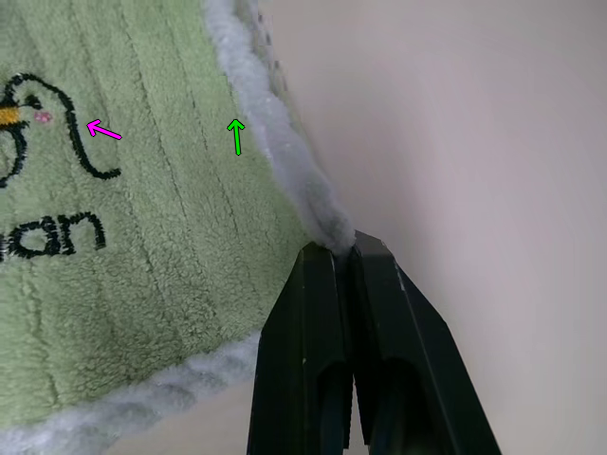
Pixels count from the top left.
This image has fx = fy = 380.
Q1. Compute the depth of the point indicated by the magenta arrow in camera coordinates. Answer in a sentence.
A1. Measured from the camera, the point indicated by the magenta arrow is 0.098m away.

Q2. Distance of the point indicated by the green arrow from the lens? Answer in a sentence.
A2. Measured from the camera, the point indicated by the green arrow is 0.106m away.

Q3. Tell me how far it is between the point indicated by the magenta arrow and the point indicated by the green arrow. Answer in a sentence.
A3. The point indicated by the green arrow lies at a distance from the point indicated by the magenta arrow of about 0.038m.

